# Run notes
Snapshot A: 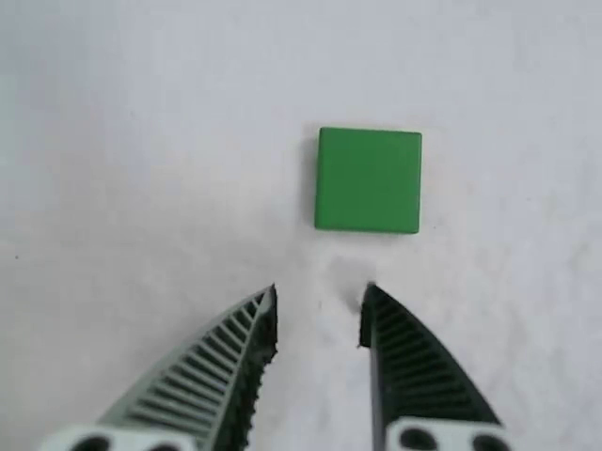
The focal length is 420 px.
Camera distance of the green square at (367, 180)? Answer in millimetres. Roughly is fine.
142 millimetres
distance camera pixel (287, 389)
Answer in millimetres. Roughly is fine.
146 millimetres
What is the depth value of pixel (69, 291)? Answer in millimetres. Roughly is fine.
151 millimetres
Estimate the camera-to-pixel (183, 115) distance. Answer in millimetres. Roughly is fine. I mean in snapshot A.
157 millimetres
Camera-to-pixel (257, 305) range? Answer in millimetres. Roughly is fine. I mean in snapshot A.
117 millimetres
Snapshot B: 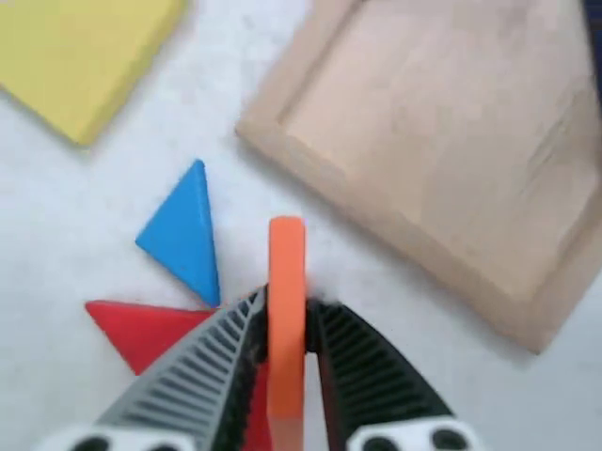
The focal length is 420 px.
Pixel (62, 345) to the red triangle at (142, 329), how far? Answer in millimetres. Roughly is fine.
34 millimetres
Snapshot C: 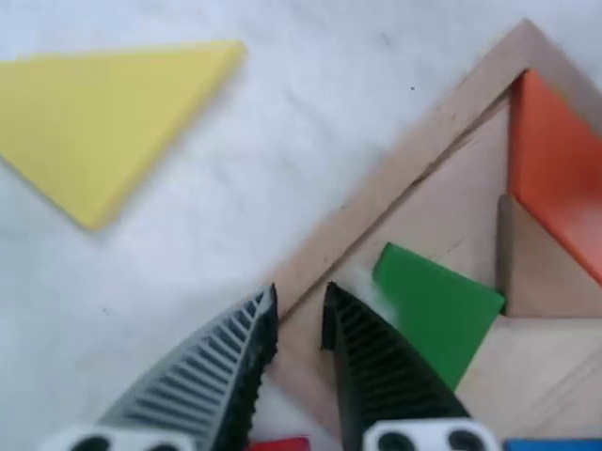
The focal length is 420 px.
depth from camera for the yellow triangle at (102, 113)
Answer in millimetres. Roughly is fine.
119 millimetres
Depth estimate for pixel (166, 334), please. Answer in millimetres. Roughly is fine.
130 millimetres
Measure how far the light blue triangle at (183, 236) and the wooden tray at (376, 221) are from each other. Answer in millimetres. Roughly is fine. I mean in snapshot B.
65 millimetres
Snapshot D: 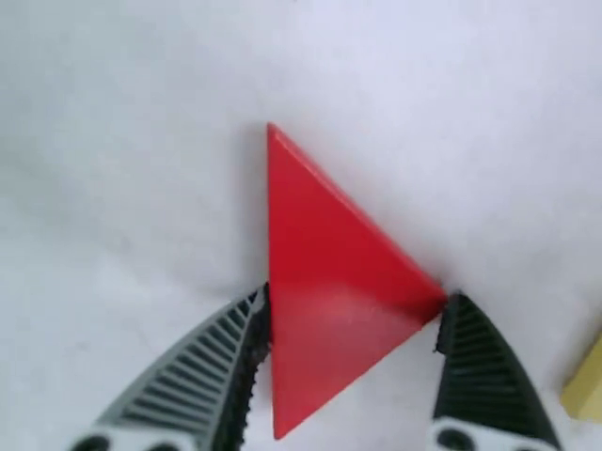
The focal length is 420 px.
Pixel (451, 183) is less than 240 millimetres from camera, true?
yes
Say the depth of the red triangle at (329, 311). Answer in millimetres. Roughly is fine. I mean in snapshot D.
118 millimetres
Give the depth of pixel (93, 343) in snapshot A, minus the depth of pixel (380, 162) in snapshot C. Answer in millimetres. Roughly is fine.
28 millimetres
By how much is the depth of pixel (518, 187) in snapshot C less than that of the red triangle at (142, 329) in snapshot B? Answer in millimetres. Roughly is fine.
27 millimetres
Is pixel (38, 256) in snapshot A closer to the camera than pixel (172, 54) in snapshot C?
no
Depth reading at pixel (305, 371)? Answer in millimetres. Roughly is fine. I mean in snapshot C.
128 millimetres
